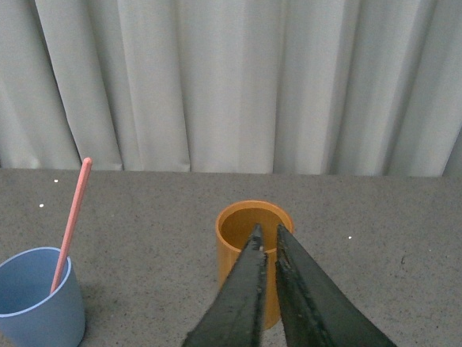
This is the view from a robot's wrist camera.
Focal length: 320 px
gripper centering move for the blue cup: left by 189 millimetres, down by 192 millimetres
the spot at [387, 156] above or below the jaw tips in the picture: above
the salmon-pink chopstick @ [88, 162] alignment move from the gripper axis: left by 132 millimetres, down by 64 millimetres
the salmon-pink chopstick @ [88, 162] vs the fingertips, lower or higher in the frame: higher
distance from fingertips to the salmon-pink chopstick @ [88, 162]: 210 millimetres
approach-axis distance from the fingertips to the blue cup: 96 millimetres
